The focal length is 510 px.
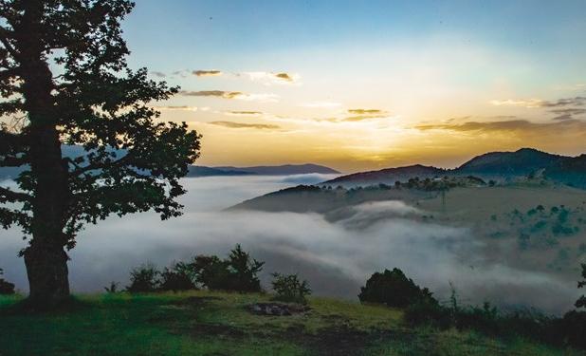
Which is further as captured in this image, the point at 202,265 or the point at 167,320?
the point at 202,265

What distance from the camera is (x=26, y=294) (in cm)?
3069

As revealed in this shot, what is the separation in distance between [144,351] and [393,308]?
1889 cm

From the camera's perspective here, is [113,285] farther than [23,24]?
Yes

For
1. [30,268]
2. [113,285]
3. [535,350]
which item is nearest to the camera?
[535,350]

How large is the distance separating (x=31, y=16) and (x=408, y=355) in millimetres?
20960

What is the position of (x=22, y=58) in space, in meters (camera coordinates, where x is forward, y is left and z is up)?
(22.89, 12.20, 5.38)

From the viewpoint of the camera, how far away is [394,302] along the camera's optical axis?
1298 inches

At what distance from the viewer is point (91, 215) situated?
22859 millimetres

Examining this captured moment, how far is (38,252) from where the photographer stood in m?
22.3

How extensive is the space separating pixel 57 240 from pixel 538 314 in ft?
77.2

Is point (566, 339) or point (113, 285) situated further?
point (113, 285)

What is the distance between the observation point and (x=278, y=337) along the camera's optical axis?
723 inches

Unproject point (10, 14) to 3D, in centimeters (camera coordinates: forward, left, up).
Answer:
(2217, 1231, 712)

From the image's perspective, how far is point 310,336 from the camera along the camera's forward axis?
1883 cm

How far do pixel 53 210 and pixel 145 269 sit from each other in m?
11.6

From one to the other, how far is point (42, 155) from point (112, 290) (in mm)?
12295

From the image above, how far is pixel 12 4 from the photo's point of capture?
22375 millimetres

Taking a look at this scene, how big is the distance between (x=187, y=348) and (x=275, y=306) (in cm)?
808

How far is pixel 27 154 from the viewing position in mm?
22797

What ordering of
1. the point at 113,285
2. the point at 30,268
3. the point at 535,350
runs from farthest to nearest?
the point at 113,285 > the point at 30,268 > the point at 535,350

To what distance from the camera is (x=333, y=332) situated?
1967 centimetres

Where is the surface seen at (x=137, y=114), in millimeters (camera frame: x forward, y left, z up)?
(23828, 7270, 2979)
